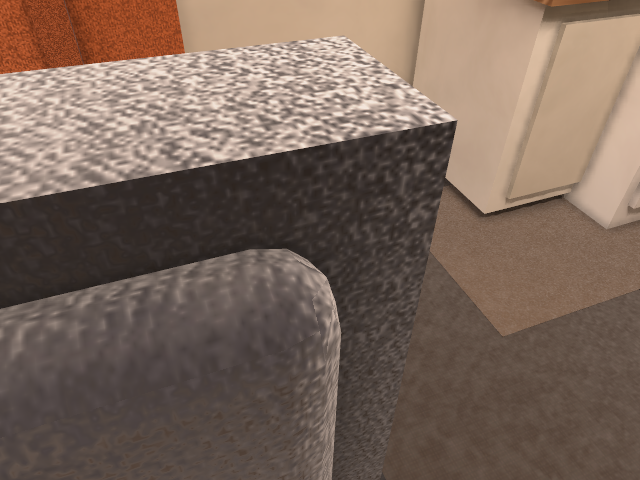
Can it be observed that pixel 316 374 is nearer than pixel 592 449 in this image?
Yes

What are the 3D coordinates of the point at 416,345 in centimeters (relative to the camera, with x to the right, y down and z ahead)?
(30.2, 33.0, 148.3)

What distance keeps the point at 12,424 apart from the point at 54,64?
65.71 inches

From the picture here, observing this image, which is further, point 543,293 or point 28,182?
point 543,293

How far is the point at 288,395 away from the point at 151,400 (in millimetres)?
53

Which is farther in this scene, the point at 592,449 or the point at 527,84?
the point at 527,84

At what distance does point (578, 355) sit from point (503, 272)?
1.257ft

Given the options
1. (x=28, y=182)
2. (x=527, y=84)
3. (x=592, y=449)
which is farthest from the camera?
(x=527, y=84)

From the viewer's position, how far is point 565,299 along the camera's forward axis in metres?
1.64

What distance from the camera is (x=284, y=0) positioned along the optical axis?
1.85m

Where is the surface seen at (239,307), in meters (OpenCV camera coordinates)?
(-0.030, 0.025, 0.177)

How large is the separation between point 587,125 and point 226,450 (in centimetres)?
198.5

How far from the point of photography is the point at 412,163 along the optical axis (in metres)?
0.21

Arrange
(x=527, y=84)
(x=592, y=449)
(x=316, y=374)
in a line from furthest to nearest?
(x=527, y=84) → (x=592, y=449) → (x=316, y=374)

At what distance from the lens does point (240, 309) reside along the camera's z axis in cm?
17.7

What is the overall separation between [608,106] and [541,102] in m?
0.35

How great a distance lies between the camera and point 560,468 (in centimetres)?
119.6

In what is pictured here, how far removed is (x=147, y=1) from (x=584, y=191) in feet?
5.98

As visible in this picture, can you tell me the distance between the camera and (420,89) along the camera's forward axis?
7.113 feet

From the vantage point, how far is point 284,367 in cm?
18.2

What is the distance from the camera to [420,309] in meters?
1.60

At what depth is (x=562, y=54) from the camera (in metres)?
1.54

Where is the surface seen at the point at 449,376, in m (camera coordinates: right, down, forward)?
(0.382, 0.403, 1.398)
